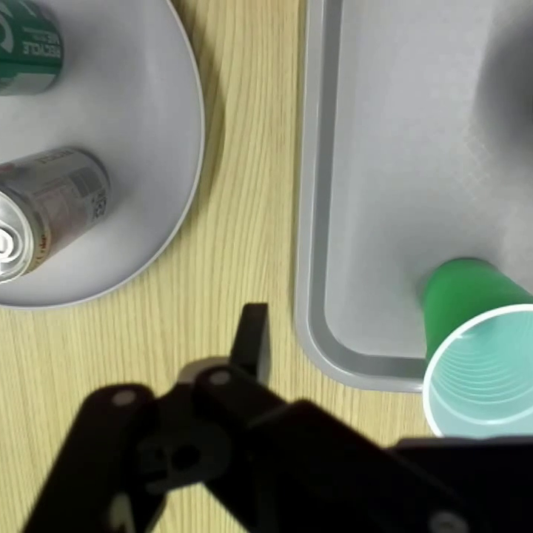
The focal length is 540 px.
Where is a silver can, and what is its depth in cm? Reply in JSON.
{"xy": [14, 209], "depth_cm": 26.1}
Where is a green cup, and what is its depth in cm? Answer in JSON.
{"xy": [501, 391], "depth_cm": 32.4}
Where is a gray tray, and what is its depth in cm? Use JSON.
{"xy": [431, 187], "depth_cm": 35.4}
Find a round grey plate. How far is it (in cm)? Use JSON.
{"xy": [119, 109], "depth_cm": 34.5}
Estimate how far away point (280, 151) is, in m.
0.353
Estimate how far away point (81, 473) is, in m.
0.085
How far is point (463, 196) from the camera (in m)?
0.355
